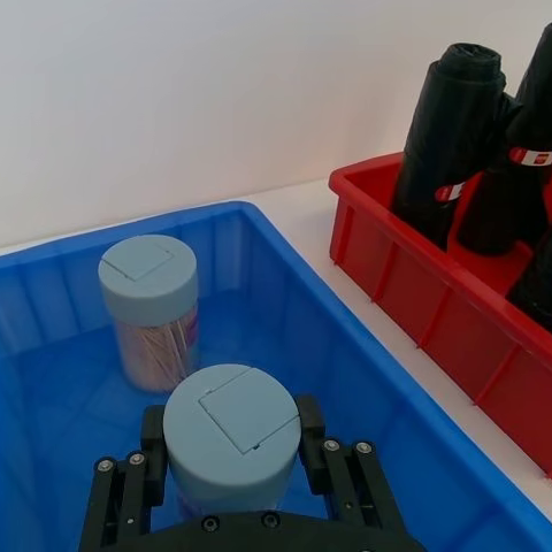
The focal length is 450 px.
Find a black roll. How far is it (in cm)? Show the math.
Position in the image: (461, 108)
Opposite edges: (409, 130), (491, 157)
Span in the image = sqrt((491 - 409)^2 + (157 - 130)^2) = 86 px
Real span: about 4.7 cm
Depth = focal length * real span / span in the image = 450 * 4.7 / 86 = 24.6 cm
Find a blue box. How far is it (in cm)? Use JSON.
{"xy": [51, 403], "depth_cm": 25.1}
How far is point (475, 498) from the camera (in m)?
0.158
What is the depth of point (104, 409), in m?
0.251
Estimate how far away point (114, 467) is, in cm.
15.2
